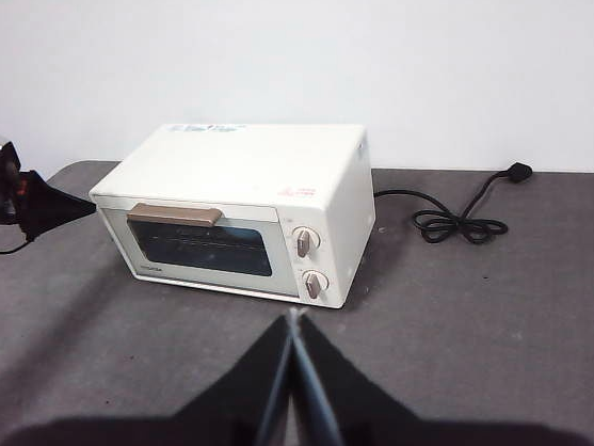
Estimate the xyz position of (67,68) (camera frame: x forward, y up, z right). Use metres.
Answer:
(1.035, 0.329, -0.488)

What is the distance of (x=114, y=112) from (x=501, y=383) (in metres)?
0.928

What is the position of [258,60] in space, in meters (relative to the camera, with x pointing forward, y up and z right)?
(0.896, 0.301, -0.071)

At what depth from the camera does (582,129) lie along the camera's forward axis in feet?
2.646

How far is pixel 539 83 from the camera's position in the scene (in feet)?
2.556

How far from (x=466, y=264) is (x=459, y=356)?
0.562 feet

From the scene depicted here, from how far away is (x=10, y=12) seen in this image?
3.231 feet

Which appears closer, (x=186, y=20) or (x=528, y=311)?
(x=528, y=311)

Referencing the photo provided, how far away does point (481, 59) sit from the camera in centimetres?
78.1

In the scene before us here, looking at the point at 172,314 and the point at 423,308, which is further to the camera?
the point at 172,314

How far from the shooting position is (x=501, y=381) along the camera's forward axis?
1.872 ft

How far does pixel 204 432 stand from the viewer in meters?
0.055

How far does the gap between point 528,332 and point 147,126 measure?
853mm

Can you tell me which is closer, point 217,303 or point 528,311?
point 528,311

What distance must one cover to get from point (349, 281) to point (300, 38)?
17.32 inches

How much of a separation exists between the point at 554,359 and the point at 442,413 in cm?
15.7

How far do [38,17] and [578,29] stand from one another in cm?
97.3

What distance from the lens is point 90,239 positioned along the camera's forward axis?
942 mm

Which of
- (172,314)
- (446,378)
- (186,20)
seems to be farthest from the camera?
(186,20)

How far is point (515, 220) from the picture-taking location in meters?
0.787

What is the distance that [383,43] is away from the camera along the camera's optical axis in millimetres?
810

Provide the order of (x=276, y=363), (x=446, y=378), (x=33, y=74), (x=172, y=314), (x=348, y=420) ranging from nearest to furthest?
(x=348, y=420)
(x=276, y=363)
(x=446, y=378)
(x=172, y=314)
(x=33, y=74)

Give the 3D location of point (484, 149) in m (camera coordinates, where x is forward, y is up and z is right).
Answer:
(0.884, 0.133, 0.342)
